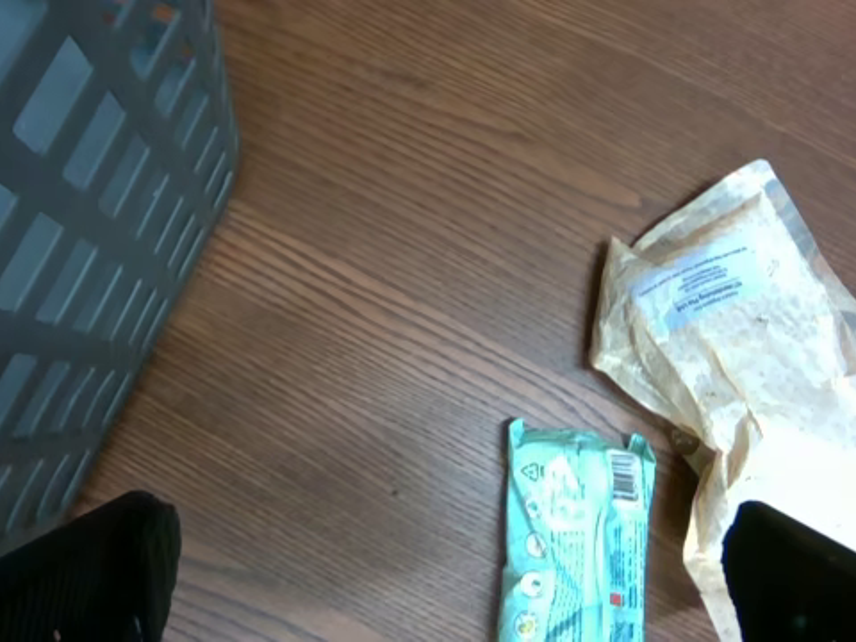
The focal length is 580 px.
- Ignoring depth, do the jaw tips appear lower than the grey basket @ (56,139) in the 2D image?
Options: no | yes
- yes
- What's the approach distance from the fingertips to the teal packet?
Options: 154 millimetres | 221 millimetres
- 154 millimetres
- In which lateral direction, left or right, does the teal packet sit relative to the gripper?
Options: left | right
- right
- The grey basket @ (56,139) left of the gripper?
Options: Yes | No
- Yes
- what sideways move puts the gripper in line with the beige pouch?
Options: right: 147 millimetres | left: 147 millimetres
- right: 147 millimetres
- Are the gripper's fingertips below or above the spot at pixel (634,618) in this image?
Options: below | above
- above
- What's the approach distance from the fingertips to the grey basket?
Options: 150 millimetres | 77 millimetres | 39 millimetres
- 77 millimetres
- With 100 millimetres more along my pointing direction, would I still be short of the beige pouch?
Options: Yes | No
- Yes
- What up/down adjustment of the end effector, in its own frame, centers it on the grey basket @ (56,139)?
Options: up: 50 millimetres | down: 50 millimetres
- up: 50 millimetres
